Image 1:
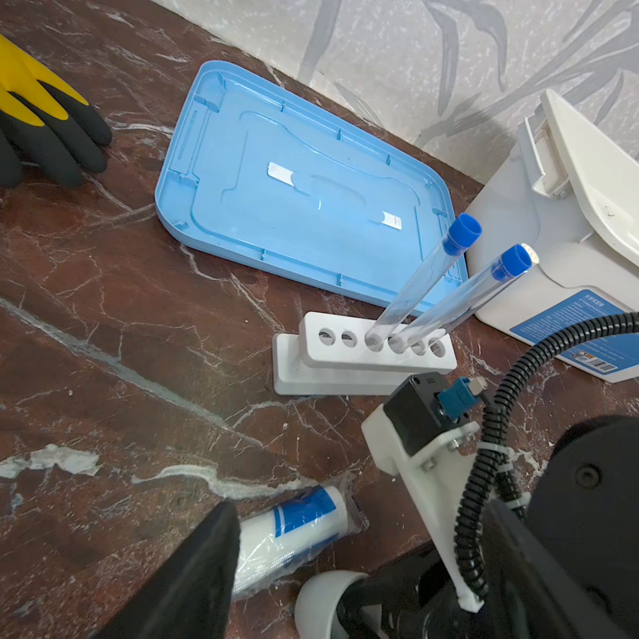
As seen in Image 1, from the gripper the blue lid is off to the right.
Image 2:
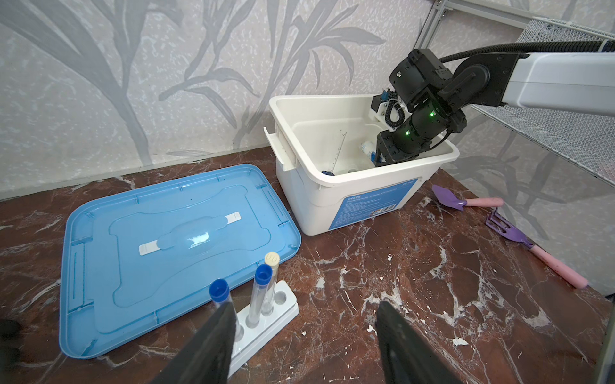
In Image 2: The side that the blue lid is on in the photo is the left.
